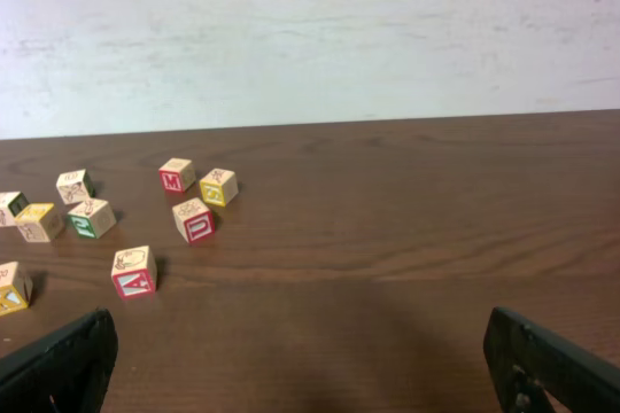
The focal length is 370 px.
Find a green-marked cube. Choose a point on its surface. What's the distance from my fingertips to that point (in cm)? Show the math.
Where the fingertips would meet: at (293, 341), depth: about 9.5 cm
Green-marked cube: at (91, 216), depth: about 38.0 cm
Ahead = object depth - fingertip depth = 38.0 - 9.5 = 28.5 cm
Right of the fingertips: about -20.7 cm
Down from the fingertips: about -2.3 cm
Straight-line distance = sqrt(ahead^2 + right^2 + down^2) = sqrt(28.5^2 + (-20.7)^2 + (-2.3)^2) = 35.3 cm
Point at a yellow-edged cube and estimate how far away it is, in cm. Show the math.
Pixel: (218, 187)
Opposite edges: (215, 169), (222, 206)
Apparent size = sqrt((222 - 215)^2 + (206 - 169)^2) = 38 px
Physical size: about 4.4 cm
Depth = focal length * physical size / apparent size = 370 * 4.4 / 38 = 42.8 cm
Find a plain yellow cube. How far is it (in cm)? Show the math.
Pixel: (38, 221)
Opposite edges: (29, 204), (51, 240)
Apparent size = sqrt((51 - 29)^2 + (240 - 204)^2) = 42 px
Physical size: about 4.7 cm
Depth = focal length * physical size / apparent size = 370 * 4.7 / 42 = 41.4 cm
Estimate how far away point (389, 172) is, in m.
0.463
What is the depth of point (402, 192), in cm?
42.5
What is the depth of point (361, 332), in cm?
27.9
